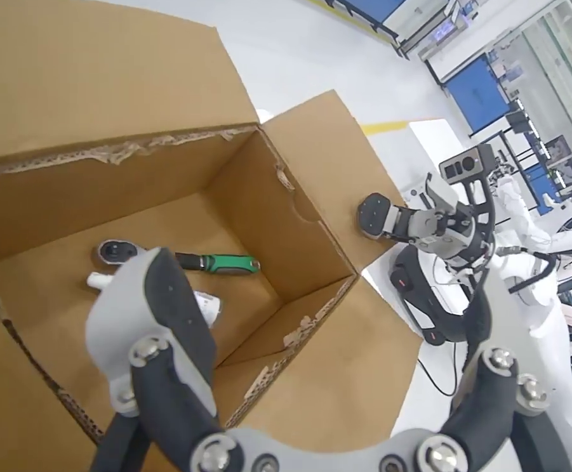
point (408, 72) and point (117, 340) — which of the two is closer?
point (117, 340)

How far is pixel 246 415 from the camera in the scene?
0.22 meters

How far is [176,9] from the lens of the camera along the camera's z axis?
175.4cm

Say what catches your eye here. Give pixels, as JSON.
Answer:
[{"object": "bottle", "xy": [209, 302]}]

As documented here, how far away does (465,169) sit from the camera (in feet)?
1.21

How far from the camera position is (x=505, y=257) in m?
0.34

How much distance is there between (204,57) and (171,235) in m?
0.22

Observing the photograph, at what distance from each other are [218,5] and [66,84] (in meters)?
2.27

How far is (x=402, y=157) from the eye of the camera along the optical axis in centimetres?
304.1

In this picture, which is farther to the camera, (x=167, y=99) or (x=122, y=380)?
(x=167, y=99)

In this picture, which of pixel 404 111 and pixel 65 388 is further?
pixel 404 111

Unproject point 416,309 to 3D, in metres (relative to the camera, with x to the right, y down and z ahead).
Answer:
(0.843, 0.480, 1.857)

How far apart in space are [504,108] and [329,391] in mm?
6579

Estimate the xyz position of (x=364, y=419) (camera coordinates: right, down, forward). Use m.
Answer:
(0.072, 0.172, 0.263)

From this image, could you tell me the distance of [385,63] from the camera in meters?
4.00

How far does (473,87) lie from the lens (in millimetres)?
5181

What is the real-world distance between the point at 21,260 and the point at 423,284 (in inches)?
70.87

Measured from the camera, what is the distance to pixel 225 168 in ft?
1.42
